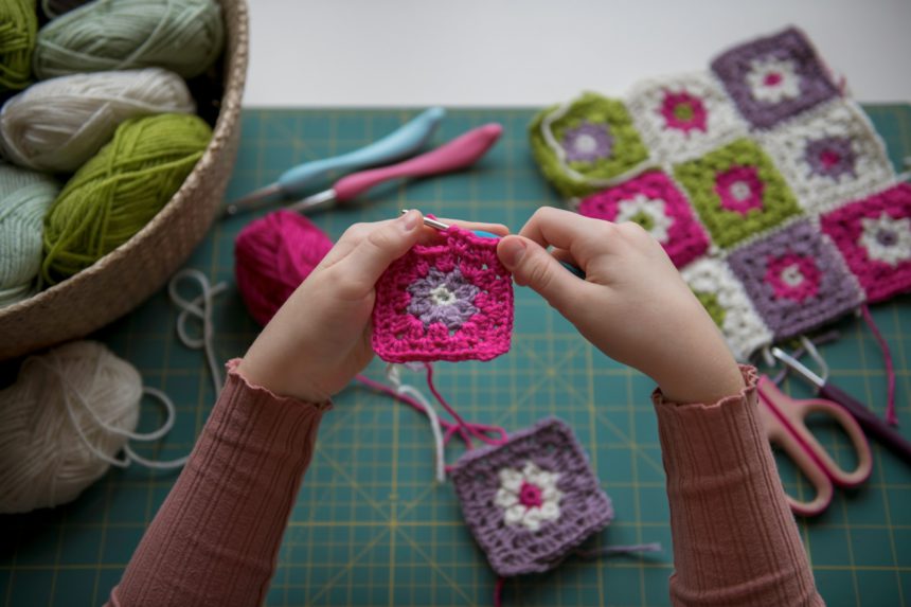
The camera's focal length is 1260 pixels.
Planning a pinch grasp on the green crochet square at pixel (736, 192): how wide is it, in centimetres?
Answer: About 8.0 cm.
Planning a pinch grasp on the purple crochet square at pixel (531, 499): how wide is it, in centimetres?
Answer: About 7.7 cm.
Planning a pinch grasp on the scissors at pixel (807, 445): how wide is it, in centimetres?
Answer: About 7.9 cm.
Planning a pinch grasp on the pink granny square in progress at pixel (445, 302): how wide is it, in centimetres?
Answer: About 7.2 cm.
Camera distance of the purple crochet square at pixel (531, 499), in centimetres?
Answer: It's roughly 71.8 cm from the lens.
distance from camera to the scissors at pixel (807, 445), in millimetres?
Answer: Approximately 724 mm.
